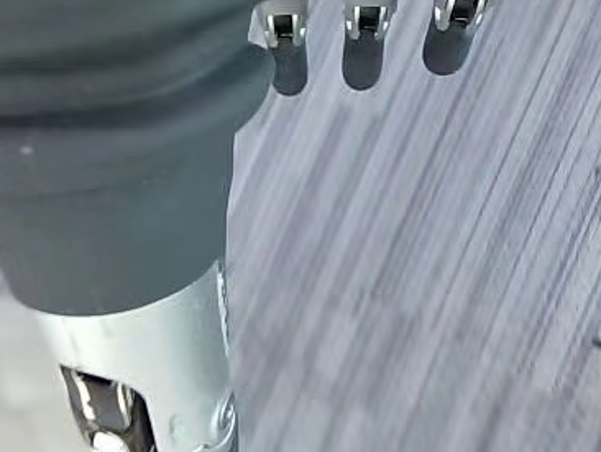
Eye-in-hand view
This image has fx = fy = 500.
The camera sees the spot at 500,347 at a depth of 22.7 in.
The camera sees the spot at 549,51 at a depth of 24.5 in.
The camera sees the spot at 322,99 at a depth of 32.9 in.
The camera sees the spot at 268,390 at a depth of 29.5 in.
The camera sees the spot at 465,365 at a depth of 23.4 in.
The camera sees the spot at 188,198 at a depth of 2.4 in.
